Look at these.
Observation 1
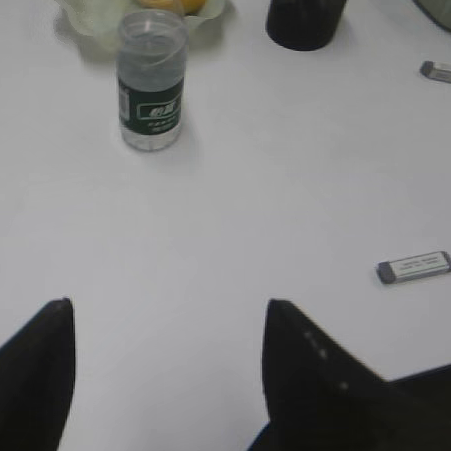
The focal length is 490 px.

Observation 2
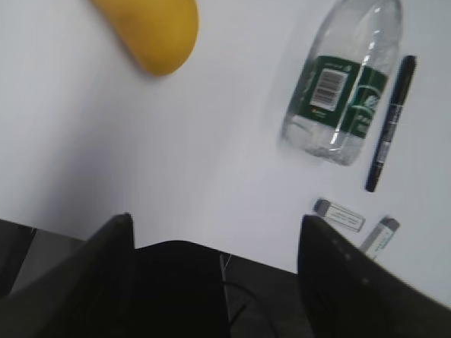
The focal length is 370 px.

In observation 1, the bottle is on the left.
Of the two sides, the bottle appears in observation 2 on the right.
